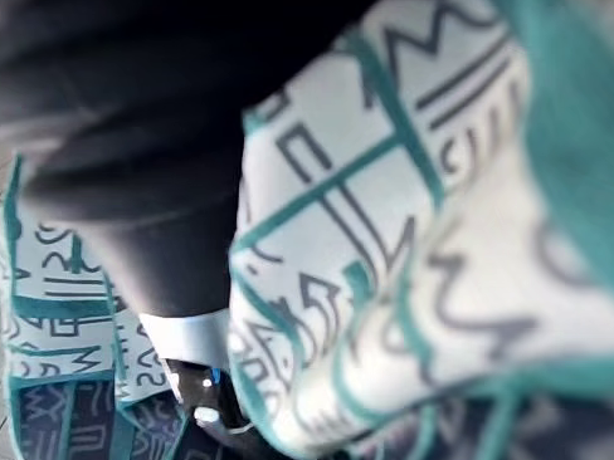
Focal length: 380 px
Report the depth value at the patterned cloth at 423,215.
=> Close to 63 millimeters.
Estimate the distance from the camera to the spot at pixel 89,186.
=> Close to 63 millimeters.
Work out how far the spot at pixel 288,306 is from the camera's viewpoint.
=> Somewhere near 79 millimeters.
Distance of the patterned cloth at 423,215 relative to the spot at pixel 89,186?
=> They're about 55 millimeters apart.
How far apart are the spot at pixel 284,113 and the spot at pixel 288,306 in real space, point to point?
=> About 38 millimeters apart.
Give me the depth of the spot at pixel 276,182.
=> Around 68 millimeters.
